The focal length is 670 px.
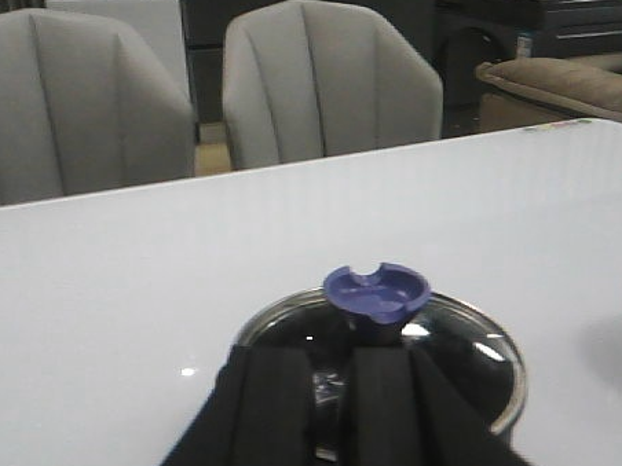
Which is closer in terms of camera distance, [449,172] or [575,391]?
[575,391]

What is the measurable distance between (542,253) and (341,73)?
80.0 centimetres

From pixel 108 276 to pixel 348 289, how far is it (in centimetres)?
35.8

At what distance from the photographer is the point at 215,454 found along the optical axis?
0.289 feet

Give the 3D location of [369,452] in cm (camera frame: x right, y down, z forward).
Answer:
(0.8, 3.0, 9.2)

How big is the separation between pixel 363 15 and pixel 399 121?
229mm

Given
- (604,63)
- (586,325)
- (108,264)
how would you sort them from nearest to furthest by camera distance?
(586,325)
(108,264)
(604,63)

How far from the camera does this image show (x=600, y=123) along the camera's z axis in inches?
43.38

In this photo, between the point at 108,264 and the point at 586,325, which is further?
the point at 108,264

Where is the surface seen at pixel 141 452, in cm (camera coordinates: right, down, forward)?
(-11.2, 14.5, 44.9)

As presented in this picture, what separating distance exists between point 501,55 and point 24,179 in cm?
139.4

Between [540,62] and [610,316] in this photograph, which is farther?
[540,62]

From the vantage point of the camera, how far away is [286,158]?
4.505ft

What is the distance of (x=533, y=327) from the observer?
567mm

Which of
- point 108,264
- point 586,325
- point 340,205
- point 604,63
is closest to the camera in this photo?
point 586,325

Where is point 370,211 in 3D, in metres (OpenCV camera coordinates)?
(0.072, -0.026, 0.804)

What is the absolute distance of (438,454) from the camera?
0.088 m

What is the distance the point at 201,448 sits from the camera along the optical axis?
89 mm

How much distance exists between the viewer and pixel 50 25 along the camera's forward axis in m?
1.227

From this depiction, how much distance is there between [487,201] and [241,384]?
0.759 metres

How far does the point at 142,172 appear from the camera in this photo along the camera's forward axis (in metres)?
1.264

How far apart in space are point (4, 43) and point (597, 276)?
1035 millimetres

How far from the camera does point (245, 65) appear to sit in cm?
128.1
